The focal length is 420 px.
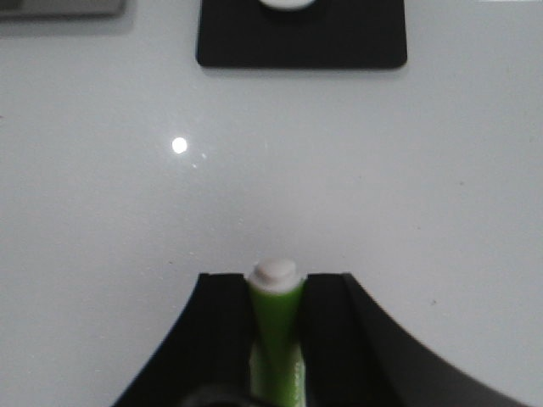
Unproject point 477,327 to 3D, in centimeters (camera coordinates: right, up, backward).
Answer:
(12.7, -8.2, -25.7)

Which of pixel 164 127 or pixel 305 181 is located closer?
pixel 305 181

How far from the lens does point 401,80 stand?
0.322 m

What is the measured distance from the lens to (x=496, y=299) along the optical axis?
0.262 m

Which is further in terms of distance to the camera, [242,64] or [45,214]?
[242,64]

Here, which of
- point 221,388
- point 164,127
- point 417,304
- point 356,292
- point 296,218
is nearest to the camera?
point 221,388

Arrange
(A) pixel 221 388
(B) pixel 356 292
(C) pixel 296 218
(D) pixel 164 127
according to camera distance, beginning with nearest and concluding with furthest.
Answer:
(A) pixel 221 388
(B) pixel 356 292
(C) pixel 296 218
(D) pixel 164 127

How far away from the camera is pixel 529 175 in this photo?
0.951 ft

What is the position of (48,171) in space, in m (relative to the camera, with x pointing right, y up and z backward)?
(-0.161, 0.016, -0.308)

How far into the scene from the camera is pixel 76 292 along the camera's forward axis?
0.906 feet

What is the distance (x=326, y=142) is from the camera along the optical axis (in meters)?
0.306

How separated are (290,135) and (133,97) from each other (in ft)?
0.416

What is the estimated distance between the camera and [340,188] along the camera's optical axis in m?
0.293

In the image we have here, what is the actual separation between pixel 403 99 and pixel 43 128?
273mm

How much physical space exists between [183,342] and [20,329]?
239 mm

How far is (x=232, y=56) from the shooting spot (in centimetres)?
33.2

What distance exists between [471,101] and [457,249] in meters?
0.115

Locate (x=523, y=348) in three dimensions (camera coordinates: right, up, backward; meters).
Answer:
(0.152, -0.092, -0.251)

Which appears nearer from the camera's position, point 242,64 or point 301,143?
point 301,143

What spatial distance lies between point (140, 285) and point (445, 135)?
0.777ft

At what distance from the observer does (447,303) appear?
0.263 meters

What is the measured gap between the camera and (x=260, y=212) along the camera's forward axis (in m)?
0.290

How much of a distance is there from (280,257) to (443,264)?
0.105 metres
